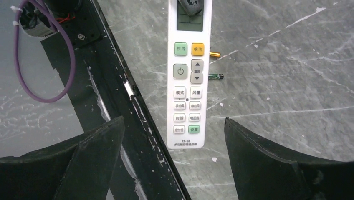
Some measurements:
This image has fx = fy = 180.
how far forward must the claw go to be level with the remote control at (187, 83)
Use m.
0.03
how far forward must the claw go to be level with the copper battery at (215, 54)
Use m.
0.22
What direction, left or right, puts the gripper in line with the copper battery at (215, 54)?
right
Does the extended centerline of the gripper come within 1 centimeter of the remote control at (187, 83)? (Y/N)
N
